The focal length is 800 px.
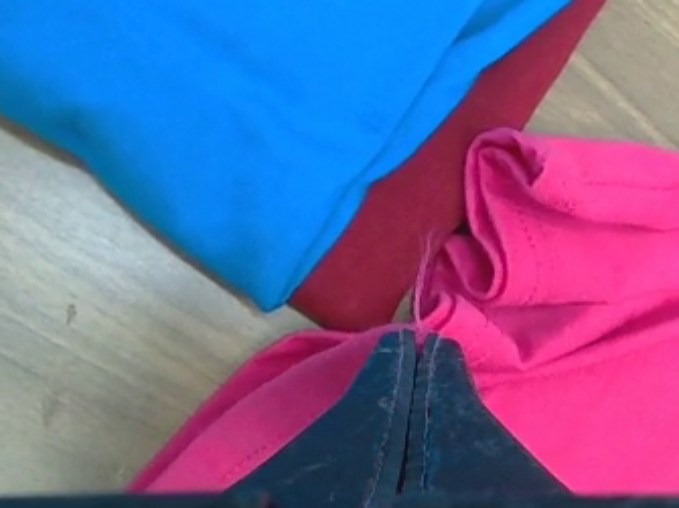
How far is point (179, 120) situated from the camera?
212mm

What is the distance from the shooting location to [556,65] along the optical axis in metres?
0.254

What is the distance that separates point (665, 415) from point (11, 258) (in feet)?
0.702

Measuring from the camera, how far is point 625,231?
252 mm

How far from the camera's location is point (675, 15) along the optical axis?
285mm

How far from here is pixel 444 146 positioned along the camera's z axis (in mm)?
241

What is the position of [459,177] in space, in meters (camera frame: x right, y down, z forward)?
(0.037, -0.024, 0.242)

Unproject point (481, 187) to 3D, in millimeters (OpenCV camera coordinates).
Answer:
(44, -20, 241)

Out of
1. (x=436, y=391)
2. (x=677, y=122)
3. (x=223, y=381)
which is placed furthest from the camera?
(x=677, y=122)

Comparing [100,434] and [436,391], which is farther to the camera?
[100,434]

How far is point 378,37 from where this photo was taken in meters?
0.225

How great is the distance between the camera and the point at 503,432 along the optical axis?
0.309ft

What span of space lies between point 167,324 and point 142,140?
56 mm

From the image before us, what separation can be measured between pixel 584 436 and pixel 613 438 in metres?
0.011

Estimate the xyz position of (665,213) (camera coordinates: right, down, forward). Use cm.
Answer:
(10.7, -1.3, 25.0)

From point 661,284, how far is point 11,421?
20.2 centimetres

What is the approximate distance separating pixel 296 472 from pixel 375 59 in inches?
6.37

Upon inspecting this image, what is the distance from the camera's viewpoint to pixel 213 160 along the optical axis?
0.216m

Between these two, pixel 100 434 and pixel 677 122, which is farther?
pixel 677 122

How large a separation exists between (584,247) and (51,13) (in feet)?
0.533

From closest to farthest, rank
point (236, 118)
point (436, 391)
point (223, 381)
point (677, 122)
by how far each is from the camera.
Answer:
point (436, 391) < point (236, 118) < point (223, 381) < point (677, 122)

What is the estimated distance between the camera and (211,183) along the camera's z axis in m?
0.217

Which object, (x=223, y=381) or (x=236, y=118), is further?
(x=223, y=381)
